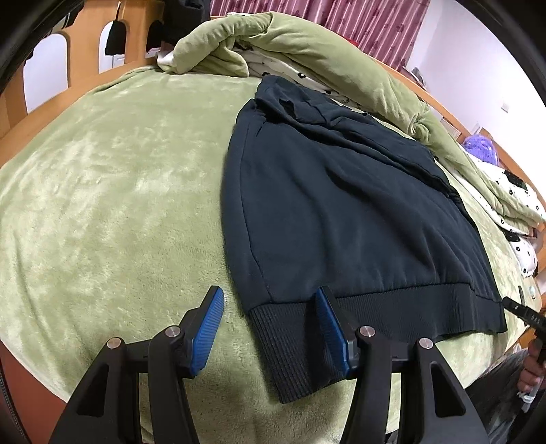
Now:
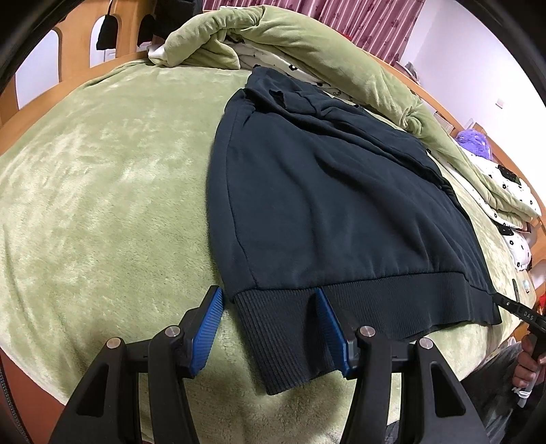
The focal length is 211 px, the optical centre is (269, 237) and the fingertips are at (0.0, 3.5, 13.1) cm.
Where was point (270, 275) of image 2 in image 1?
[284, 289]
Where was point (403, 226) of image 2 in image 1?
[411, 237]
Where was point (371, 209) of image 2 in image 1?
[379, 222]
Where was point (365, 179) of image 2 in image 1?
[373, 191]
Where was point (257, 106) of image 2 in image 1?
[268, 117]
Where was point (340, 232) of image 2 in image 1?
[350, 244]
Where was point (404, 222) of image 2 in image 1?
[411, 233]
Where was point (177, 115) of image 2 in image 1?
[188, 125]
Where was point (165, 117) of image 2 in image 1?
[176, 126]
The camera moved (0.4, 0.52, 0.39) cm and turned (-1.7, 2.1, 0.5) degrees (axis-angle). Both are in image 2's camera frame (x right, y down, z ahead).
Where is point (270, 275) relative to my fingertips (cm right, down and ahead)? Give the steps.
In image 1: (284, 289)
Lens distortion: small
Corrected for the turn = (284, 289) rotated by (1.7, -2.1, -0.5) degrees = (277, 282)
Disparity in x = 277 - 270 = 7 px, too small to triangulate
Estimated depth ≈ 11.7 cm
Right of the camera = (x - centre x) · depth / focal length = (270 - 269) · 11.7 / 211 = 0.1 cm
Down from the camera = (y - centre y) · depth / focal length = (275 - 237) · 11.7 / 211 = 2.1 cm
From the fingertips = (right, down, depth) - fingertips = (0.1, 2.1, 11.7) - (0.0, 3.5, 13.1) = (0.1, -1.4, -1.4) cm
Would closing now pinch that exact spot? maybe
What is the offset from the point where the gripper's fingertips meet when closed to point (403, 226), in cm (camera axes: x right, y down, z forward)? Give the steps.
In image 1: (411, 237)
Lens distortion: too large to triangulate
Estimated depth ≈ 16.1 cm
Right of the camera ≈ 12.0 cm
Down from the camera ≈ -1.0 cm
From the fingertips = (right, down, depth) - fingertips = (12.0, -1.0, 16.1) - (0.0, 3.5, 13.1) = (12.0, -4.5, 3.0) cm
Would closing now pinch that exact spot? no
